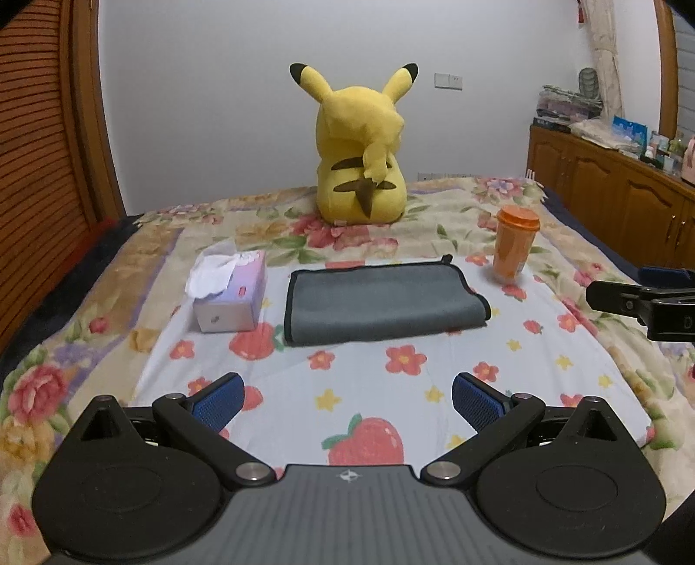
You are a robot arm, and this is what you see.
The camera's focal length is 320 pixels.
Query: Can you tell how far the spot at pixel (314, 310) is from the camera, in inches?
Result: 18.8 in
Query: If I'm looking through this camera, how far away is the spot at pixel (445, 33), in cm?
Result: 127.2 cm
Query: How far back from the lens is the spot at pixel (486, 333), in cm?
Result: 45.0 cm
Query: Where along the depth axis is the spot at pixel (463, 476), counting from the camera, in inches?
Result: 2.2 in
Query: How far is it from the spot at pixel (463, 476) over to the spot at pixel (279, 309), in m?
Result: 0.470 m
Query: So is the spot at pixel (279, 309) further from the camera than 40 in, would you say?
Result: no
